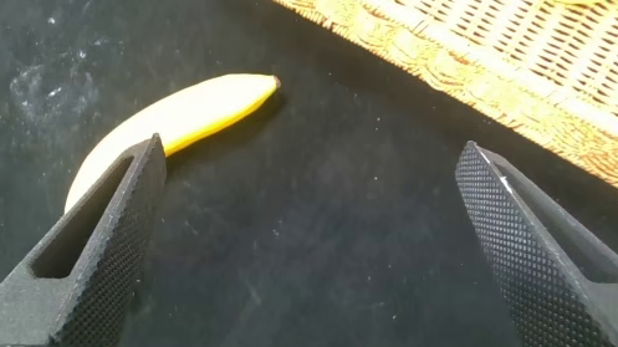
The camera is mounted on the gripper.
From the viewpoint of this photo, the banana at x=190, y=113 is 0.263 meters away.
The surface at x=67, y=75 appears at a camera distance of 0.297 meters.
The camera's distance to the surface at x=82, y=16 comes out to 0.300 meters.
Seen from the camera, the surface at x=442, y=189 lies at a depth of 0.272 meters.
